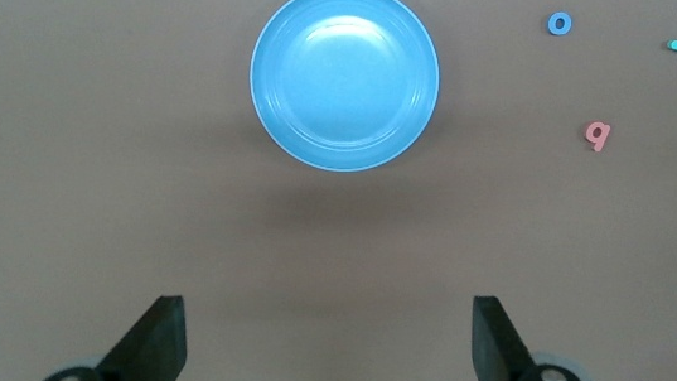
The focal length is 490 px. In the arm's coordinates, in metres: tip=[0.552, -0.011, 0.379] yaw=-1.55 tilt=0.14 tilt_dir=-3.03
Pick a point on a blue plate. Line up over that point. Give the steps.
Blue plate: pixel (346, 78)
Spot straight below the gripper: (346, 101)
Error right in the image ≈ -0.001 m
Error up in the image ≈ 0.024 m
Image right, in the arm's axes = (cos(yaw), sin(yaw)) = (cos(-1.55), sin(-1.55)) = (0.021, -1.000)
Image up, in the arm's axes = (-sin(yaw), cos(yaw)) = (1.000, 0.021)
Move = error right × image right + error up × image up = -0.001 × (0.021, -1.000) + 0.024 × (1.000, 0.021) = (0.024, 0.002) m
New position = tip + move = (0.552, -0.011) + (0.024, 0.002) = (0.576, -0.009) m
Distance to move = √(0.024² + 0.002²) = 0.024 m
Lined up before moving (within 0.02 m)? 0.024 ≥ 0.02, so no
